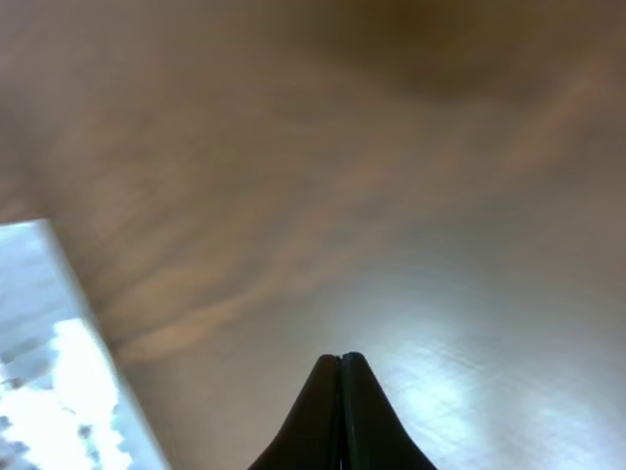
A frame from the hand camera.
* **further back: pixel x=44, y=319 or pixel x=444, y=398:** Pixel x=44, y=319
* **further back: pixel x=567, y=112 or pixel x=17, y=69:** Pixel x=17, y=69
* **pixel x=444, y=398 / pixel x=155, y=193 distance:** 176 millimetres
